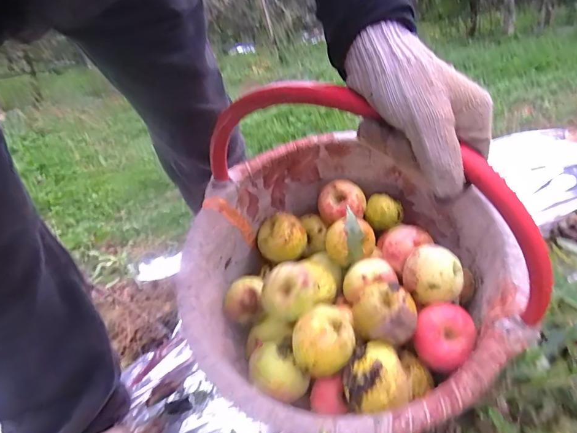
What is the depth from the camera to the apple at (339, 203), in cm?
57.2
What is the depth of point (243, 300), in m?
0.46
